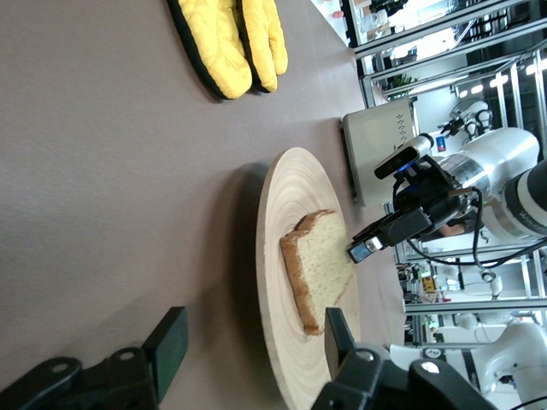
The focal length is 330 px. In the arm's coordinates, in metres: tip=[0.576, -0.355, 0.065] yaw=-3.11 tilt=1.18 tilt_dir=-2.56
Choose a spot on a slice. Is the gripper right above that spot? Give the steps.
Slice: pixel (318, 262)
Spot straight below the gripper: (150, 338)
Error right in the picture ≈ 0.199 m
Error up in the picture ≈ 0.086 m
Picture right, in the arm's axes = (cos(yaw), sin(yaw)) = (cos(-3.11), sin(-3.11)) = (-1.000, -0.032)
Picture up, in the arm's axes = (-sin(yaw), cos(yaw)) = (0.032, -1.000)
Move = error right × picture right + error up × picture up = 0.199 × (-1.000, -0.032) + 0.086 × (0.032, -1.000) = (-0.196, -0.092) m
New position = tip + move = (0.576, -0.355) + (-0.196, -0.092) = (0.380, -0.447) m
Distance to move = √((-0.196)² + (-0.092)²) = 0.217 m
Lined up (within 0.02 m)? 0.217 ≥ 0.02, so no
